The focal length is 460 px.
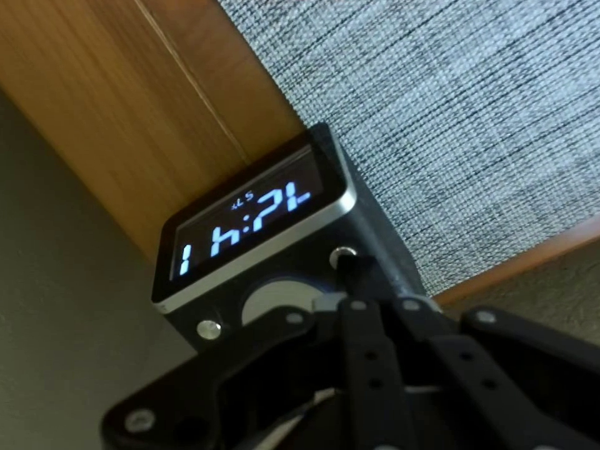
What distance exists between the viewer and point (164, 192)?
237 mm

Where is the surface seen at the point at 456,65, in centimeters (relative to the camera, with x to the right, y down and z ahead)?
(6.9, -7.0, 20.7)

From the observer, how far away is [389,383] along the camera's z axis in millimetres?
90

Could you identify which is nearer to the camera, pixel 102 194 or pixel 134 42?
pixel 134 42

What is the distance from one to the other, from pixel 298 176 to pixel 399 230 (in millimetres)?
72

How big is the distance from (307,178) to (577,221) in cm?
14.3

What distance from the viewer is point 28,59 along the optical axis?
0.676 ft

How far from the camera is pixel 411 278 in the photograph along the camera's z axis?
19.6 centimetres

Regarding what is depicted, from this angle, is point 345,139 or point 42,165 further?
point 42,165

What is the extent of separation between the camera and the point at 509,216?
9.31 inches

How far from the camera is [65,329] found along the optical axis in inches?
19.26

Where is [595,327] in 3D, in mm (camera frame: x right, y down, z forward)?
(185, 64, 297)

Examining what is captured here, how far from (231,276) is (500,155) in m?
0.140

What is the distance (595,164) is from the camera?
225 mm

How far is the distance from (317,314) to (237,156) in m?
0.118

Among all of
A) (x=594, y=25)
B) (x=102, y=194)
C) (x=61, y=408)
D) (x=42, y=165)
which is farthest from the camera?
(x=42, y=165)

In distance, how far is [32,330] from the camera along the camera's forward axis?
45.0 centimetres

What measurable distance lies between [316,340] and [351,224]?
0.205 feet

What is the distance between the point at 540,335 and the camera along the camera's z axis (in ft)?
0.376

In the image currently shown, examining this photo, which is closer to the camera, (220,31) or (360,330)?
(360,330)

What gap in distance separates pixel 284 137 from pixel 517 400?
6.45 inches

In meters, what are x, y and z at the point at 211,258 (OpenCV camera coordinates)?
(-0.038, 0.014, 0.194)

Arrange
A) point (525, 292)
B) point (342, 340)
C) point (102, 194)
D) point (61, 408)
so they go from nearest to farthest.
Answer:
point (342, 340) < point (102, 194) < point (525, 292) < point (61, 408)
